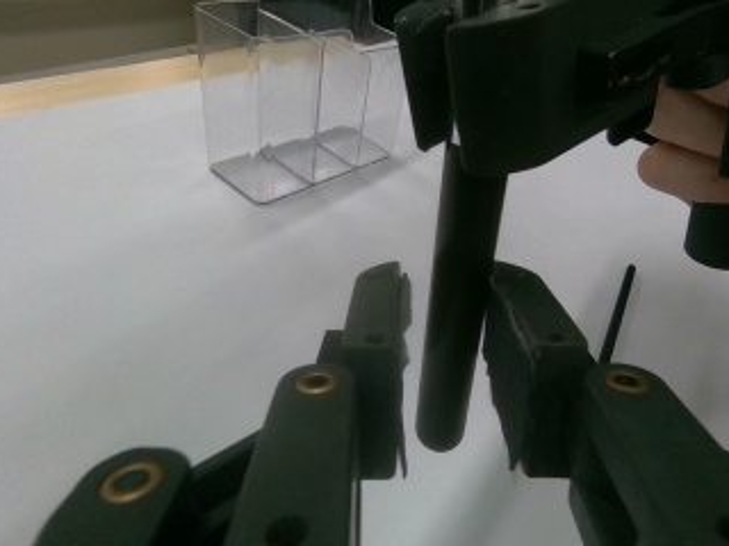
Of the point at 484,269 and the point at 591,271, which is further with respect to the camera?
the point at 591,271

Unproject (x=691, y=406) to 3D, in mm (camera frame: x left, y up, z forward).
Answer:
(-163, -67, 235)

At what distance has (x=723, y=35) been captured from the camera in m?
0.08

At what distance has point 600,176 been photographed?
409 millimetres

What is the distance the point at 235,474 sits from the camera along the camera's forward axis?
67 mm

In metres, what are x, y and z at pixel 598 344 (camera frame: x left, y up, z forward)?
(-0.126, -0.039, 0.258)

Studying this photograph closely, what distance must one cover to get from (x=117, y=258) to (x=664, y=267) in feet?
1.10

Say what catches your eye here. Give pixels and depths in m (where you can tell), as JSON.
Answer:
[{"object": "black handle", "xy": [463, 296], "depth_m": 0.090}, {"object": "clear box", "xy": [290, 103]}]

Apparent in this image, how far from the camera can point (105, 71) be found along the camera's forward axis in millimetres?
475

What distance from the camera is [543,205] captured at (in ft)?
1.18

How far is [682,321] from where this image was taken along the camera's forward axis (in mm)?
283

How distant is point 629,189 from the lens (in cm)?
39.7

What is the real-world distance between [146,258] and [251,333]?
0.249ft

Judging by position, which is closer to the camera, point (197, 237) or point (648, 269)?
point (197, 237)

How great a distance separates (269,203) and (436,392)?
0.753ft

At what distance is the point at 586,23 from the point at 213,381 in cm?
19.1

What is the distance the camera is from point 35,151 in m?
0.32

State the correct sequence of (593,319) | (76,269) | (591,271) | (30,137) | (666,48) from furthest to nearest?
(30,137)
(591,271)
(593,319)
(76,269)
(666,48)
